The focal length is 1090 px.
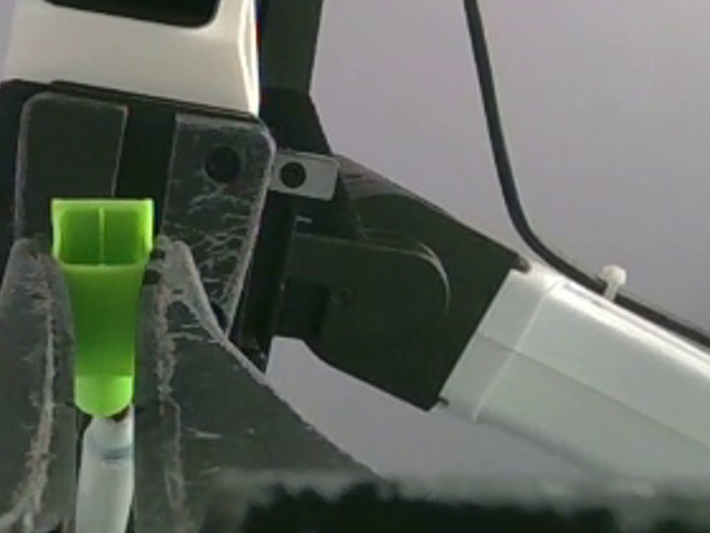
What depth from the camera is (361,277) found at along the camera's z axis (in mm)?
343

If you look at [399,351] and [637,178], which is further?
[637,178]

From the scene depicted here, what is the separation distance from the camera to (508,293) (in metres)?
0.363

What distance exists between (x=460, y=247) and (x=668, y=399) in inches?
3.63

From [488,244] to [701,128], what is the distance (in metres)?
0.432

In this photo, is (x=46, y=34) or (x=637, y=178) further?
(x=637, y=178)

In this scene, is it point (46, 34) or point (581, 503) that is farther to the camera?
point (46, 34)

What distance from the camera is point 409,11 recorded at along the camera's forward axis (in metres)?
0.692

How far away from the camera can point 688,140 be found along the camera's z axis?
745mm

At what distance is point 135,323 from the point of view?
11.6 cm

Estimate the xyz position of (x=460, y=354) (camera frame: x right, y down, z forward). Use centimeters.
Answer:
(3.1, 2.6, 36.1)

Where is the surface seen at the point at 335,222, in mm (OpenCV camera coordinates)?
(-7, -14, 344)

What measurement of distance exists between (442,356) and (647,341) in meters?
0.074

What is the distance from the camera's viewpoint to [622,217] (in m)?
0.746

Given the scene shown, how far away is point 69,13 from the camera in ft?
0.732

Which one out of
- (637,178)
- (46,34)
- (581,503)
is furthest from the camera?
(637,178)

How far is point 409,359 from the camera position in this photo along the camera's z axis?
356 millimetres

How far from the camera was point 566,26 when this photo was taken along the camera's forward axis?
713 mm

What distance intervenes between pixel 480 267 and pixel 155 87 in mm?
155

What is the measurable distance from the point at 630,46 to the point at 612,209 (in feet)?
0.340

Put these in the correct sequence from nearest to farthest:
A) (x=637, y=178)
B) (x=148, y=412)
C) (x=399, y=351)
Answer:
(x=148, y=412) < (x=399, y=351) < (x=637, y=178)

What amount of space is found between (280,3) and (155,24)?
0.088 metres

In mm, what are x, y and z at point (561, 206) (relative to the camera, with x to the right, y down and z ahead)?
(127, -40, 736)
